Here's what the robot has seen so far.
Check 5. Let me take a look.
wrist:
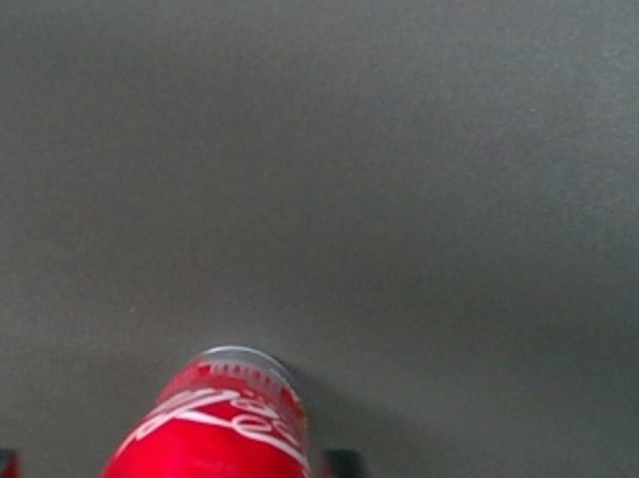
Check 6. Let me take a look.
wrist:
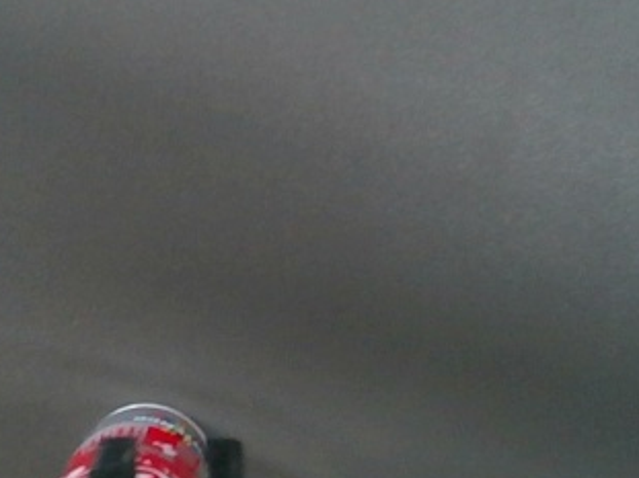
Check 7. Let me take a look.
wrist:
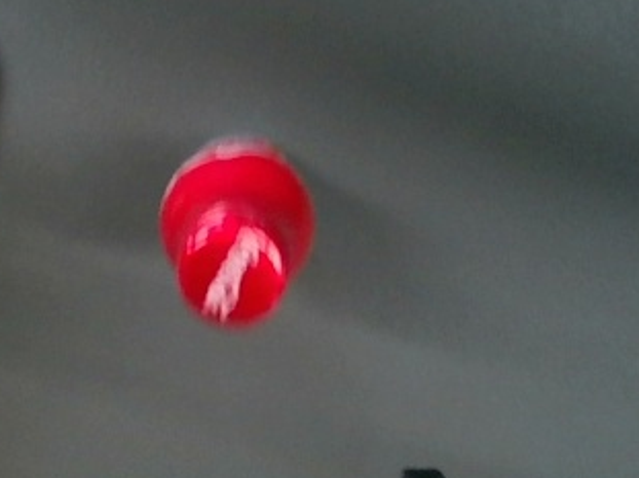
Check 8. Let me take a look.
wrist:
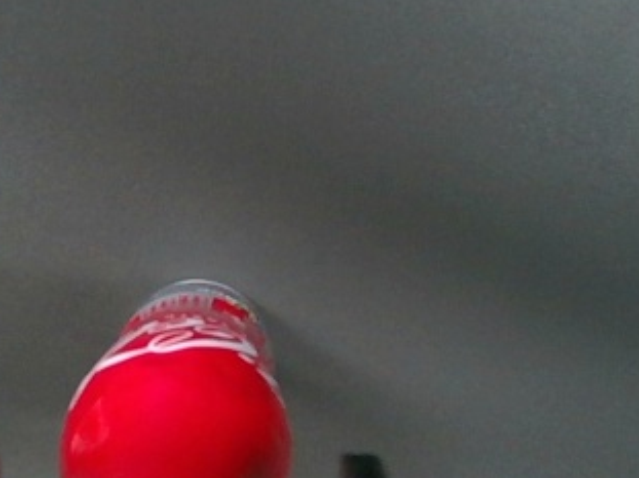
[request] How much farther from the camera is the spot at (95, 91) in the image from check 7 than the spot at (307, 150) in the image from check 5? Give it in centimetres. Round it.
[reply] 6 centimetres
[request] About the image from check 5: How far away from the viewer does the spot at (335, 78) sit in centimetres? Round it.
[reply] approximately 29 centimetres
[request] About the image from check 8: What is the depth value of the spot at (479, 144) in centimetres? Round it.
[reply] approximately 29 centimetres
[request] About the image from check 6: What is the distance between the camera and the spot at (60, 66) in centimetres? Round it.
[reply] approximately 29 centimetres
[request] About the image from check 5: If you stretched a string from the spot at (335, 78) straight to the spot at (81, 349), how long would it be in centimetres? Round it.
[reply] approximately 14 centimetres
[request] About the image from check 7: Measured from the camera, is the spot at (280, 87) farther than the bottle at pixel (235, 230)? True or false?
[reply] true
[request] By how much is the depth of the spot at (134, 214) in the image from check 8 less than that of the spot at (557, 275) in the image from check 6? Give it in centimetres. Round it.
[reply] 4 centimetres
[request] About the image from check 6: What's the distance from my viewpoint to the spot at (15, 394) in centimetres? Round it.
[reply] approximately 29 centimetres
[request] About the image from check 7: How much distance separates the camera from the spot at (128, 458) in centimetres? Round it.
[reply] approximately 38 centimetres
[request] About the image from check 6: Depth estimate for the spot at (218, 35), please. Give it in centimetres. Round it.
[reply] approximately 30 centimetres
